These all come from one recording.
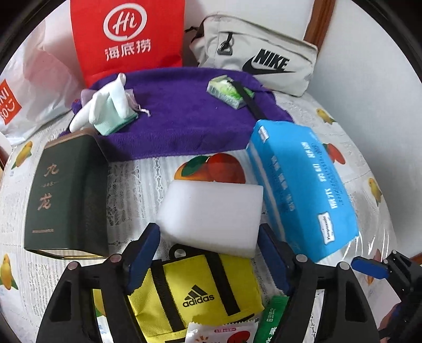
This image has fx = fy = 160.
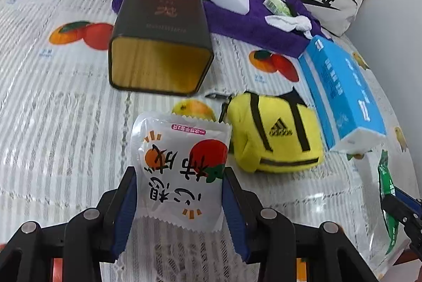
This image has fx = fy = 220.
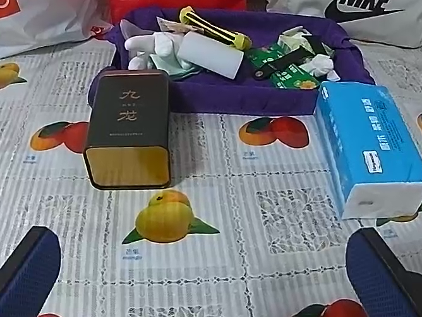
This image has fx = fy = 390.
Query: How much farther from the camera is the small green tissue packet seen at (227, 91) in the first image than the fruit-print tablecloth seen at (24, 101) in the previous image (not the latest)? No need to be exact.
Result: 9 centimeters.
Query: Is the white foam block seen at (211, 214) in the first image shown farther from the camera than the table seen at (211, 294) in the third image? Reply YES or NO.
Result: NO.
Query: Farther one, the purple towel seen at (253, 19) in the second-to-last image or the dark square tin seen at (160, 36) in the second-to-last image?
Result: The purple towel.
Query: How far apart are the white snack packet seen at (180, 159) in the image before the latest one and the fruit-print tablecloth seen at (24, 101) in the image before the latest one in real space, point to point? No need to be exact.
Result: 15 centimeters.
